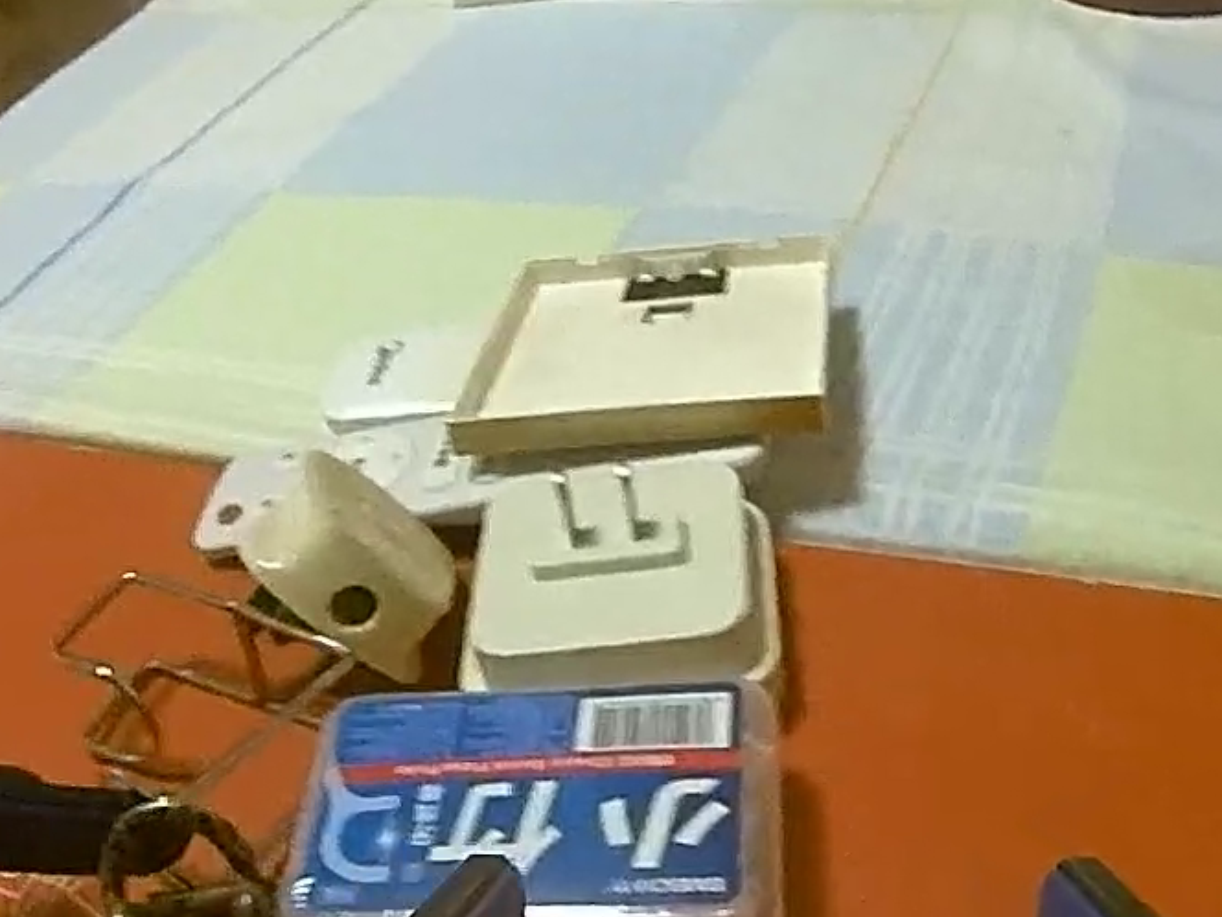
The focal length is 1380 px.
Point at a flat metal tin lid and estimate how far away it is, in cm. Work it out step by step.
Position in the image: (659, 361)
Edges: (472, 368), (831, 338)
Apparent size = sqrt((831 - 472)^2 + (368 - 338)^2) = 360 px
Actual size ≈ 8.8 cm
Depth = focal length * actual size / apparent size = 1380 * 8.8 / 360 = 33.7 cm
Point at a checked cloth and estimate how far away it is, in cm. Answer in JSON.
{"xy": [604, 150], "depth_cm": 46.2}
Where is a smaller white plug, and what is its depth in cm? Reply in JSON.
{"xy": [337, 564], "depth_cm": 26.3}
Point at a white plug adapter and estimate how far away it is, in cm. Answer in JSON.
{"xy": [622, 573], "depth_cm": 27.0}
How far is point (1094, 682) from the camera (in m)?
0.275
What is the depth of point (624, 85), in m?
0.500
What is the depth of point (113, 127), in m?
0.533
